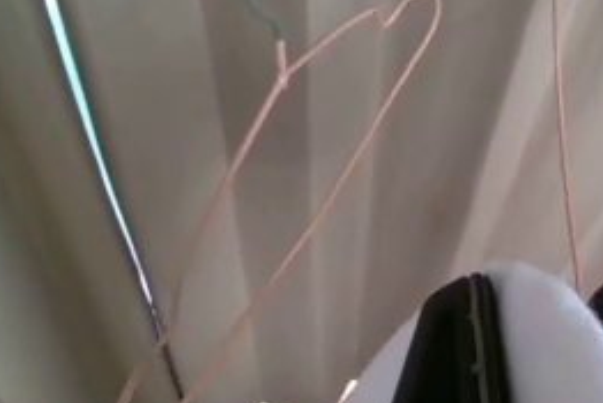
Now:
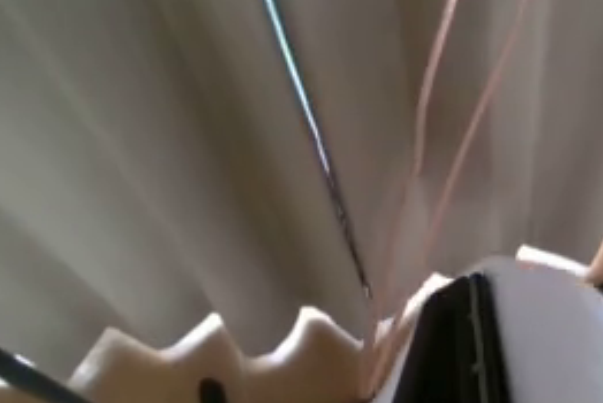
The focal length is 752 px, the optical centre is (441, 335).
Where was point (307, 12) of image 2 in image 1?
[131, 158]
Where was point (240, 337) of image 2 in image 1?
out of view
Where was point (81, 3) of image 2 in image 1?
out of view
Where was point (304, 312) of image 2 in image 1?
out of view
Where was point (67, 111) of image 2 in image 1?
out of view
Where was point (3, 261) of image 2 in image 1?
out of view
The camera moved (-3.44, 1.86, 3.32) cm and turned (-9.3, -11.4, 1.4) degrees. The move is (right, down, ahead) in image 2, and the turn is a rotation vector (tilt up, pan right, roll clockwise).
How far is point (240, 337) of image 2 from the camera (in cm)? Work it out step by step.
Match in image 1: out of view, so can't triangulate
Depth ≈ 126.5 cm
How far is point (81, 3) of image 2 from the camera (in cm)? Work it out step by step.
Match in image 1: out of view, so can't triangulate
Depth ≈ 63.8 cm
